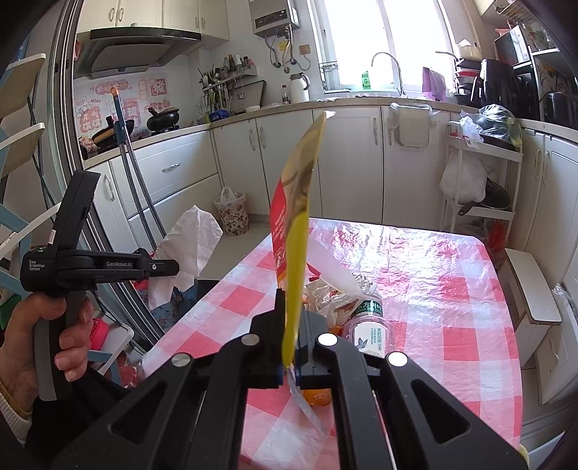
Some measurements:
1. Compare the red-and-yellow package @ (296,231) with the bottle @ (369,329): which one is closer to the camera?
red-and-yellow package
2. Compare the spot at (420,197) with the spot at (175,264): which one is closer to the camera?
spot at (175,264)
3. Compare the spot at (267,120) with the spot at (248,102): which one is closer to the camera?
spot at (267,120)
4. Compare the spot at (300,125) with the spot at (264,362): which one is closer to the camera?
spot at (264,362)
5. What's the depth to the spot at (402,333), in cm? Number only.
24.8
